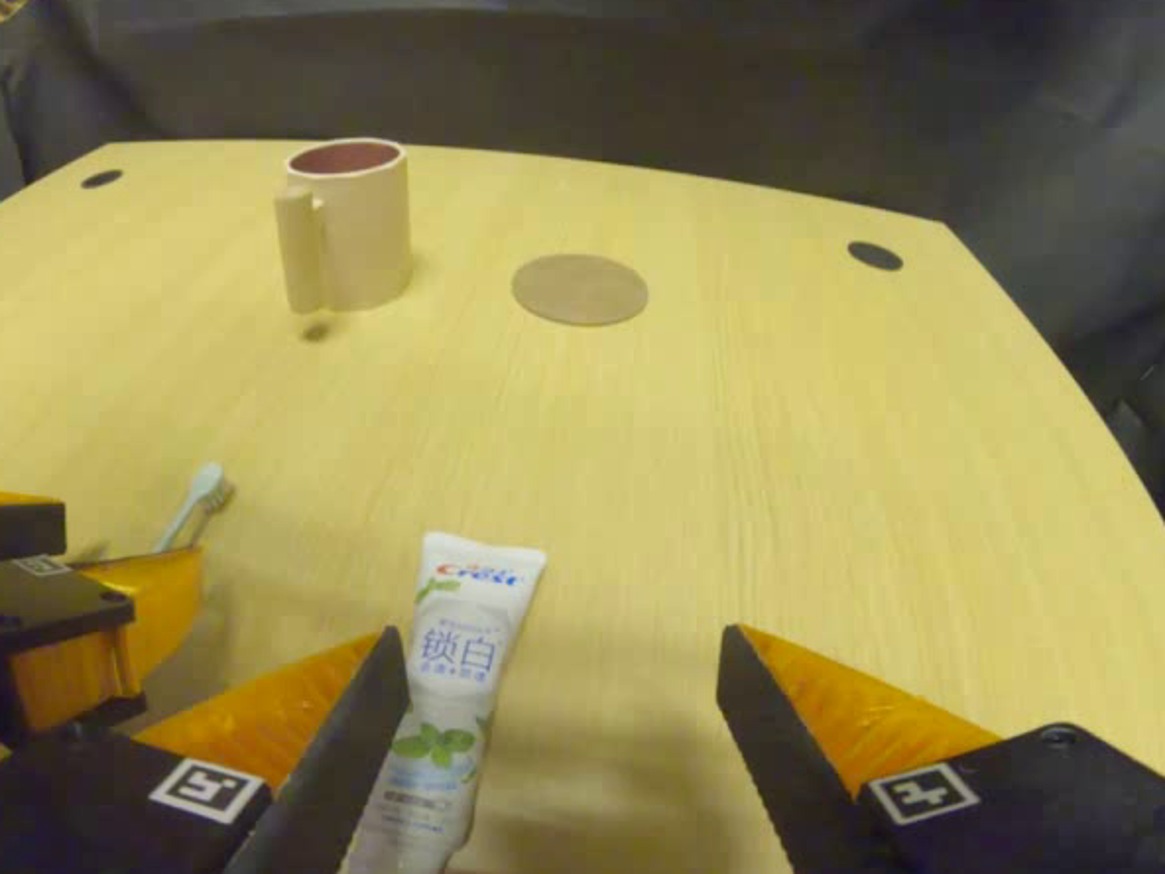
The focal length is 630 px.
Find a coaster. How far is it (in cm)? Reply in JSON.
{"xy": [575, 286], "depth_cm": 42.0}
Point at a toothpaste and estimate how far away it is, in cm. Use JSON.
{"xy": [479, 577], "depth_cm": 21.3}
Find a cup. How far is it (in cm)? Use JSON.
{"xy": [339, 203], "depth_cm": 32.8}
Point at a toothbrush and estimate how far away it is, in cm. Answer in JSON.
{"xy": [207, 493], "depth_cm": 23.6}
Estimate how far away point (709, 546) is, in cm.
25.5
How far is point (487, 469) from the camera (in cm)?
28.0
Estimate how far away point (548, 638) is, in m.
0.213
